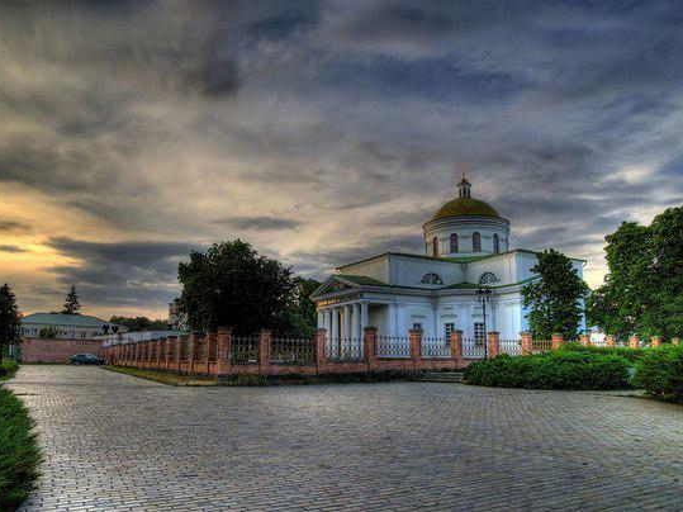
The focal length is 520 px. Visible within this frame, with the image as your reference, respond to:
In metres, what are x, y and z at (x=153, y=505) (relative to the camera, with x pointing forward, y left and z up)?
(4.97, 1.80, -2.39)

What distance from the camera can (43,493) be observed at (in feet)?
17.4

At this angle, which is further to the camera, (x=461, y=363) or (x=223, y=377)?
(x=461, y=363)

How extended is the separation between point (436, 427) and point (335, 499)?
16.8ft

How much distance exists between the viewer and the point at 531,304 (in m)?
40.1

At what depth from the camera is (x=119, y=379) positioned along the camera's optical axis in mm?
26868

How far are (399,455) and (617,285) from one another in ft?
115

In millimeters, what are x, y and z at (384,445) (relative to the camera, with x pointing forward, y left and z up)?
(8052, -666, -2934)

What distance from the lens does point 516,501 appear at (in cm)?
517

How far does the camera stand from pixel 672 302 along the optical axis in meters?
33.5

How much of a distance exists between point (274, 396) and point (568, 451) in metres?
11.1

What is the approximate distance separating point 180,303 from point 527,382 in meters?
31.6

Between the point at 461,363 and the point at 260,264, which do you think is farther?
the point at 260,264

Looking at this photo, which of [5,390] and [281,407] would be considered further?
[281,407]

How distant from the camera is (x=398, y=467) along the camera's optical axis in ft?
21.7

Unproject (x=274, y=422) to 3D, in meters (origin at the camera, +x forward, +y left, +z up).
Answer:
(10.53, 1.36, -3.38)

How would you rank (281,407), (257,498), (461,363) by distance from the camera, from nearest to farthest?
(257,498) → (281,407) → (461,363)

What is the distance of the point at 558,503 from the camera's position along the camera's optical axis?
5092 millimetres

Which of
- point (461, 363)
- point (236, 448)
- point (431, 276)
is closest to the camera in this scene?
point (236, 448)

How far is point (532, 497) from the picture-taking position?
5.31 metres

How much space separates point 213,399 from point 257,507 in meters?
11.1

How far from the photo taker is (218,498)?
5.21 metres

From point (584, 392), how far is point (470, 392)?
3757 mm
